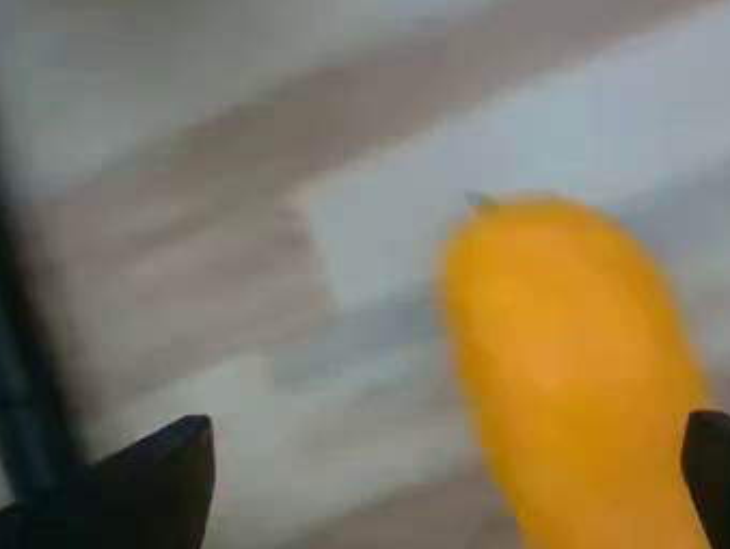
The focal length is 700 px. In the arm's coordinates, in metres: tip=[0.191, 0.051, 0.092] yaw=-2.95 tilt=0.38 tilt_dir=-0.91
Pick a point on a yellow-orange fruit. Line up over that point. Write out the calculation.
Yellow-orange fruit: pixel (584, 405)
Where the gripper would land: (484, 382)
Error right in the image ≈ 0.027 m
Error up in the image ≈ -0.003 m
Image right, in the arm's axes = (cos(yaw), sin(yaw)) = (cos(-2.95), sin(-2.95)) = (-0.982, -0.190)
Image up, in the arm's axes = (-sin(yaw), cos(yaw)) = (0.190, -0.982)
Move = error right * image right + error up * image up = 0.027 * (-0.982, -0.190) + (-0.003) * (0.190, -0.982) = (-0.027, -0.002) m
Target = tip + move = (0.191, 0.051) + (-0.027, -0.002) = (0.164, 0.049) m
Distance to move = sqrt((-0.027)^2 + (-0.002)^2) = 0.027 m
Lined up before moving (within 0.02 m)? 0.027 >= 0.02, so no
